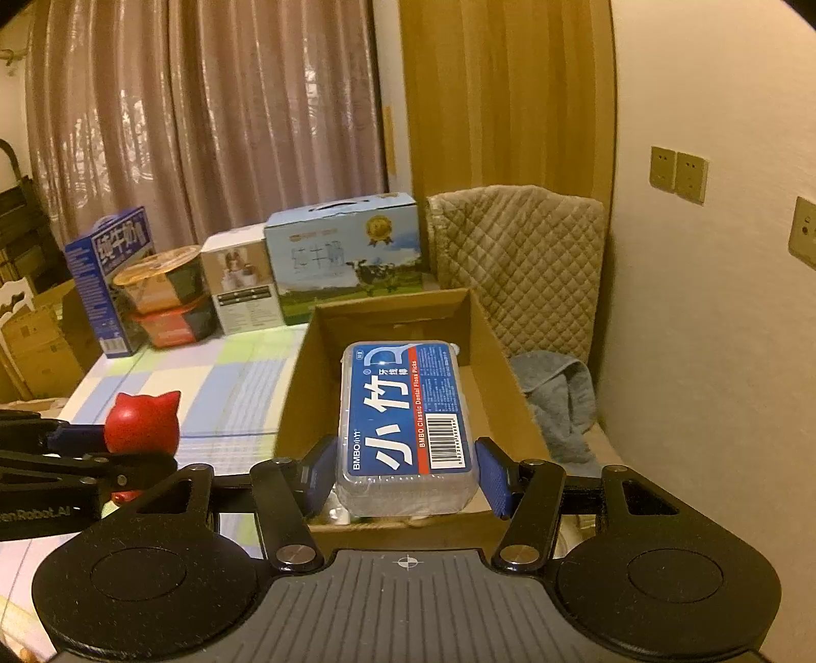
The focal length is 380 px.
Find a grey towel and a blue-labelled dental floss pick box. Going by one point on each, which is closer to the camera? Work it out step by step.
Grey towel: at (561, 398), depth ≈ 79.9 cm
Blue-labelled dental floss pick box: at (405, 423), depth ≈ 13.6 cm
Depths: 13.6 < 79.9
Closer to the camera: blue-labelled dental floss pick box
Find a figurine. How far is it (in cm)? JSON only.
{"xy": [143, 421], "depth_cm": 15.2}
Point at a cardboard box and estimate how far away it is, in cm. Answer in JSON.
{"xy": [301, 387], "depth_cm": 38.3}
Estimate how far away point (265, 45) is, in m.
1.07
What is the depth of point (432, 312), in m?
0.50
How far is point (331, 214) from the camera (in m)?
0.61
